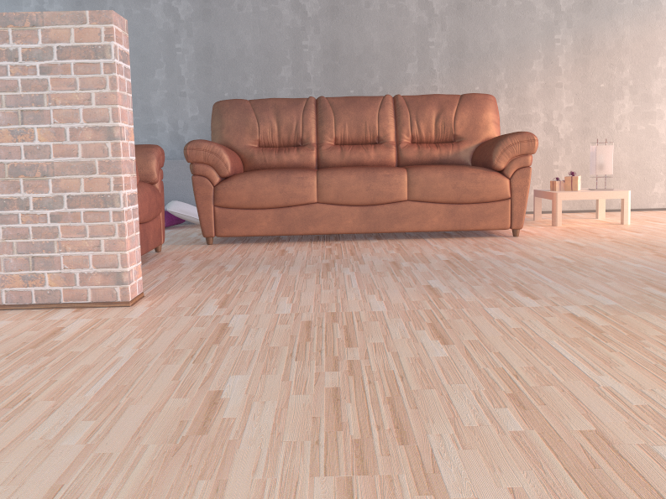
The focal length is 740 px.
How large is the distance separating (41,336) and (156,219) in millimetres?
1931

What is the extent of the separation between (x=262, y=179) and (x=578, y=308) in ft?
8.21

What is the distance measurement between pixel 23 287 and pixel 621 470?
2204 mm

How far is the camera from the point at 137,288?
9.32 feet

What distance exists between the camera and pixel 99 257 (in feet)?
8.89

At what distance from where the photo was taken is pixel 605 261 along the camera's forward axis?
3.55 m

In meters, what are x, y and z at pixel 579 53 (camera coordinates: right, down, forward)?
(2.06, -1.64, 6.21)

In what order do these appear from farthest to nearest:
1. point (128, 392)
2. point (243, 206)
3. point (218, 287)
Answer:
1. point (243, 206)
2. point (218, 287)
3. point (128, 392)

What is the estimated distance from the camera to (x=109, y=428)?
4.88ft

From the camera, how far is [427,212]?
4.62m

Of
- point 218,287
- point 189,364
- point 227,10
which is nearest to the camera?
point 189,364

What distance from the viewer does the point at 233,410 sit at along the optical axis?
1.57 m

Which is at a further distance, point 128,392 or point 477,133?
point 477,133

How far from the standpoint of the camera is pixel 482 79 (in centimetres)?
623

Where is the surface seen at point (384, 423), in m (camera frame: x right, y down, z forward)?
(0.10, 0.34, 1.47)

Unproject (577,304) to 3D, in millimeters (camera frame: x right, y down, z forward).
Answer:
(845, 189, 2573)

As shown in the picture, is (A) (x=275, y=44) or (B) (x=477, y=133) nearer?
(B) (x=477, y=133)

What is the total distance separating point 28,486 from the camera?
123 cm

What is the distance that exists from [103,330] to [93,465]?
110 centimetres

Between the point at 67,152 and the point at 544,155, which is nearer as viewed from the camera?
the point at 67,152

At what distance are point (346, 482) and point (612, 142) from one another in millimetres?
5759

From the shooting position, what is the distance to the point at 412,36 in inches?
243

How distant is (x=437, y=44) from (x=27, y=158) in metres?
4.27
